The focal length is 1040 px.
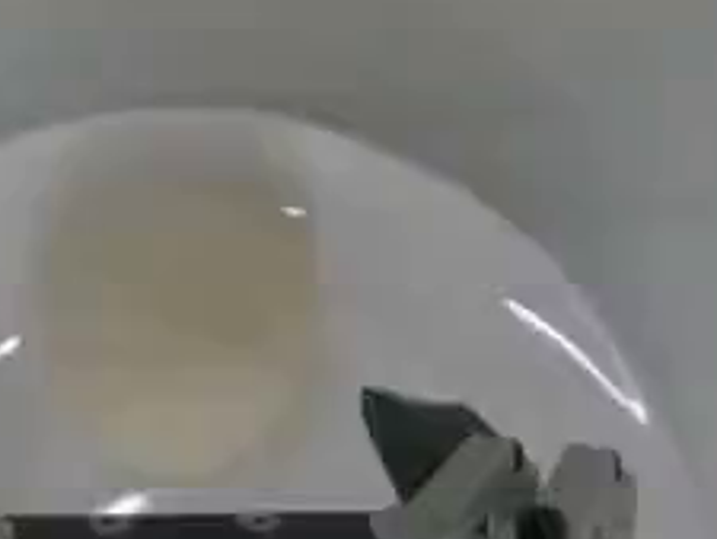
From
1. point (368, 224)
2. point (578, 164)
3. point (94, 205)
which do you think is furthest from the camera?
point (578, 164)

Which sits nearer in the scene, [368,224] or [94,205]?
[94,205]

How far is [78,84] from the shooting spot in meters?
0.30

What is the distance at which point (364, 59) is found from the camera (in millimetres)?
335

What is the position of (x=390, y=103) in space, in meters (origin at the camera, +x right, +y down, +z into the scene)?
(0.009, -0.053, 0.337)

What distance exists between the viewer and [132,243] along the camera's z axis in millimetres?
290

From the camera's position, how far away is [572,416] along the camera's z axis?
34.0cm

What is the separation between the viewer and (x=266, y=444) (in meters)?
0.31

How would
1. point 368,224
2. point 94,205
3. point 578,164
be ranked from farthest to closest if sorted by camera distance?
point 578,164, point 368,224, point 94,205

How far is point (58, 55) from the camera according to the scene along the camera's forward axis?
0.974 ft

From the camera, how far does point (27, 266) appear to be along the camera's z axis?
278mm

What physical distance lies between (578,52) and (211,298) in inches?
6.02

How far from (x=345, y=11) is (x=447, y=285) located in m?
0.09

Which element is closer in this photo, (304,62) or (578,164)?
(304,62)

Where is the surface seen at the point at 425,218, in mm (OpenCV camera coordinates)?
(18, -15, 316)

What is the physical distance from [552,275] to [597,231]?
4.2cm

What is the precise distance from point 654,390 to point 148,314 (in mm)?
170

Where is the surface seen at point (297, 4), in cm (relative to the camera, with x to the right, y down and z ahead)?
(-1.9, -8.3, 32.7)

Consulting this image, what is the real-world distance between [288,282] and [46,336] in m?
0.07

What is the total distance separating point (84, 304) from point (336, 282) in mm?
75

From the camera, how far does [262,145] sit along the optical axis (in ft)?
0.97

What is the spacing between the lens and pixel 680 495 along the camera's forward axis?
351 mm
